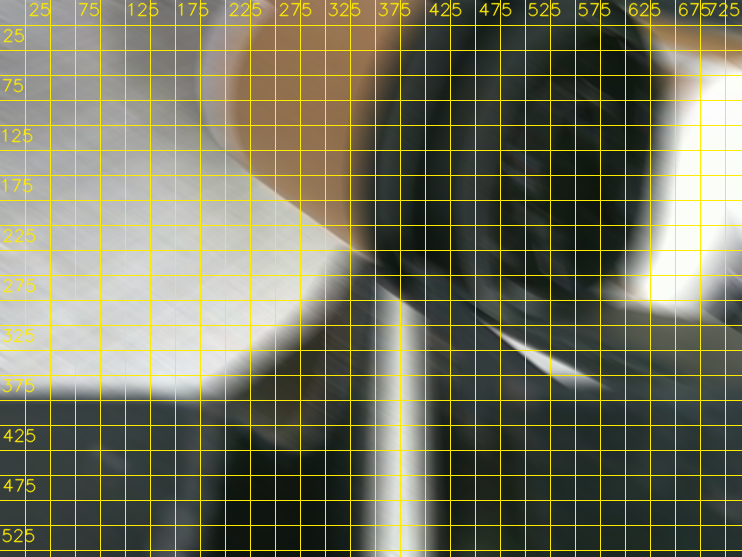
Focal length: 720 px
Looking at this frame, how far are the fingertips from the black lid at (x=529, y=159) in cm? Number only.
3.6
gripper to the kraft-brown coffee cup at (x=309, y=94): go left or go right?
left
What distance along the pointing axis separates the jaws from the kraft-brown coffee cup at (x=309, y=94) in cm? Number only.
3.5
